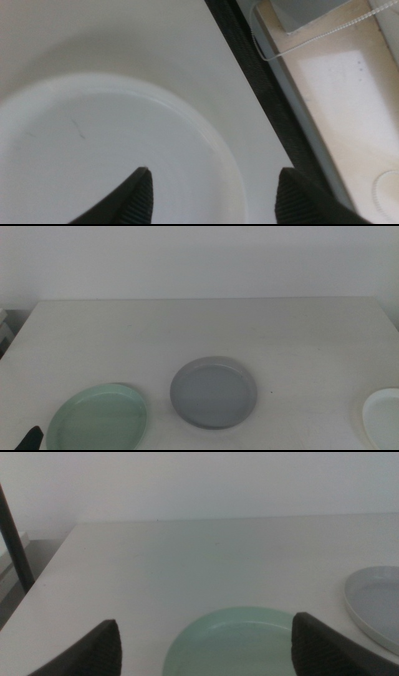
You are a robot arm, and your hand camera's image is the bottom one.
sideways and vertical correction to aim the gripper at the green bowl at column 237, row 642?
A) 3.8 cm right / 12.1 cm down B) 3.8 cm left / 12.1 cm down C) 3.8 cm left / 12.1 cm up D) 3.8 cm right / 12.1 cm up
A)

how far is the dark upright post at column 15, row 545 off the gripper centerline, left or right?
A) 27.2 cm left B) 27.2 cm right
A)

Can you tell how far the grey bowl at column 376, row 604 is from the camera?
A) 20.6 cm B) 6.6 cm C) 36.6 cm D) 11.6 cm
C)

would 20 cm of forward travel leave the gripper short of the dark upright post at column 15, row 545
A) Yes B) No
A)

Is the grey bowl at column 376, row 604 to the gripper's left or to its right?
A) right B) left
A)

